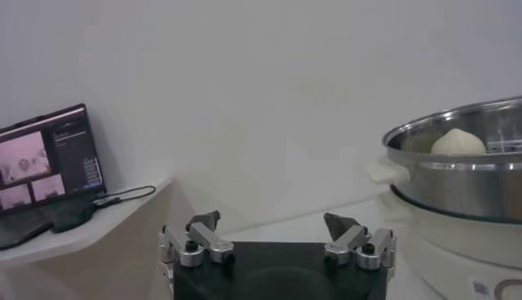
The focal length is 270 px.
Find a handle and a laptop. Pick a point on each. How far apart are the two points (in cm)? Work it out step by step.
Handle: pixel (388, 173), depth ≈ 35.6 cm
Laptop: pixel (51, 176), depth ≈ 74.5 cm
Gap across the image ≈ 76.1 cm
Depth gap = 74.5 − 35.6 = 38.9 cm
Straight-line distance = √(gap across the image² + depth gap²) = √(76.1² + 38.9²) = 85.5 cm
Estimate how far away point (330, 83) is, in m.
0.681
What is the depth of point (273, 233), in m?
0.689
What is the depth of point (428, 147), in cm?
46.8
